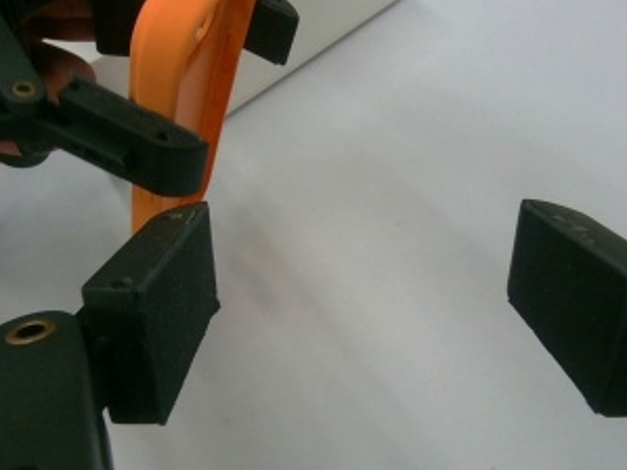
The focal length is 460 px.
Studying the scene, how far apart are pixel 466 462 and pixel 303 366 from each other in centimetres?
9.2

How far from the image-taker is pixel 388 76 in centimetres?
34.9

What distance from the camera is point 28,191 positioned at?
0.382 metres

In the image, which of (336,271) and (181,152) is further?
(336,271)

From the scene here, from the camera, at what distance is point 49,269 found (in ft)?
1.084

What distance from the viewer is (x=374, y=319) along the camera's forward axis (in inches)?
9.76

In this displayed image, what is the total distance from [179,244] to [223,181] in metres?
0.255

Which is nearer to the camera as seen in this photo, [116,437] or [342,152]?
[116,437]

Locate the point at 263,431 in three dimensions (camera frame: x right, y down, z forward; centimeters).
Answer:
(-2.5, 10.0, 23.2)

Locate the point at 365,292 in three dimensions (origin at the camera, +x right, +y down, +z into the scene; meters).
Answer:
(0.030, 0.033, 0.258)

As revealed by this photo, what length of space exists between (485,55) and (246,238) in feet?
0.727

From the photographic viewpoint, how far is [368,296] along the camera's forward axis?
0.840 feet

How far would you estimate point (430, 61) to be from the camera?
346 mm

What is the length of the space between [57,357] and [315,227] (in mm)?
230

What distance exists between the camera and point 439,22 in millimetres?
370

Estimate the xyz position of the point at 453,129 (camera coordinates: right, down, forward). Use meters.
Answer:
(0.095, -0.072, 0.305)

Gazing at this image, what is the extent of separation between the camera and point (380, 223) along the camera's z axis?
11.01 inches

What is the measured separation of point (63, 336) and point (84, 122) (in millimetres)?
75

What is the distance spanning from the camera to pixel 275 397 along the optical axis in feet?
0.785

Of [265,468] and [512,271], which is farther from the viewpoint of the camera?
[265,468]

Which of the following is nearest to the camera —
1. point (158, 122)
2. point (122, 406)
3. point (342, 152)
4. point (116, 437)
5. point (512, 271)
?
point (122, 406)

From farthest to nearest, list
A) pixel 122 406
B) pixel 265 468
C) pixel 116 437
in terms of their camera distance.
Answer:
1. pixel 116 437
2. pixel 265 468
3. pixel 122 406
